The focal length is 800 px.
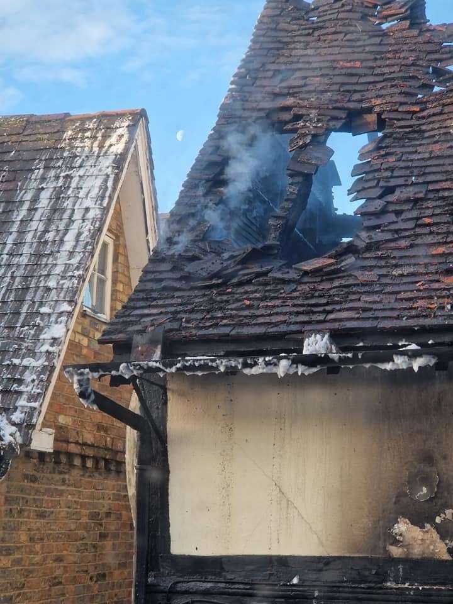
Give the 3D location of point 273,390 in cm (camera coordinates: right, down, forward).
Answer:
(38, 71, 643)

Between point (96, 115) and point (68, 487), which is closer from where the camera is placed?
point (68, 487)

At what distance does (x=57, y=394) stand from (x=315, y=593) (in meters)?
3.91

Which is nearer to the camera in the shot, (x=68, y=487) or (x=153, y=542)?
(x=153, y=542)

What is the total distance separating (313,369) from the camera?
18.7 feet

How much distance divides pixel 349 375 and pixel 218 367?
3.56 feet

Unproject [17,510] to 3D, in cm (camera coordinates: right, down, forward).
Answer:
(-201, 201, 770)

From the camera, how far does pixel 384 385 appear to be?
6.15 metres

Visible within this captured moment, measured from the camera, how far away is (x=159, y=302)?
6777 millimetres

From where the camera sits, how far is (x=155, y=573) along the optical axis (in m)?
6.33

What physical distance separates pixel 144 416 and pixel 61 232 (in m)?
2.88

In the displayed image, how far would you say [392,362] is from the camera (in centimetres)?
552

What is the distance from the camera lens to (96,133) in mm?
10070

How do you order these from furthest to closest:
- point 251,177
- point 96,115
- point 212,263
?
point 96,115 → point 251,177 → point 212,263

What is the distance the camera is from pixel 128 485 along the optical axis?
9320mm

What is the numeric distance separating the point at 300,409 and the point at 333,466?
0.51 m

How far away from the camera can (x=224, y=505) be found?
20.7 feet

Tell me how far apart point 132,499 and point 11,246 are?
10.2ft

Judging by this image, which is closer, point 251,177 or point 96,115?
point 251,177

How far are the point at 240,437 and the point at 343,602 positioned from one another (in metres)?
1.45

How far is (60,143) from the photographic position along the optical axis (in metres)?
10.1

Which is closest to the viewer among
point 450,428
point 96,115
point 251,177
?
point 450,428

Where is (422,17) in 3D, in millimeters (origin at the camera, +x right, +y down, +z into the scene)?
(2146, -3110, 8758)
